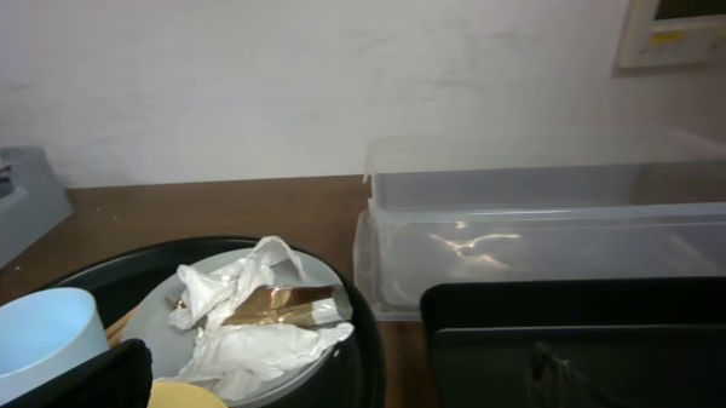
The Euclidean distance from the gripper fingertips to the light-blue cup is 274 millimeters.
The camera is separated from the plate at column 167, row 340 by 336 millimeters.
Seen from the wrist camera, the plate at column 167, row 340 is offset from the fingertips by 145 millimeters to the left.
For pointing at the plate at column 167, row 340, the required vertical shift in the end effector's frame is down.
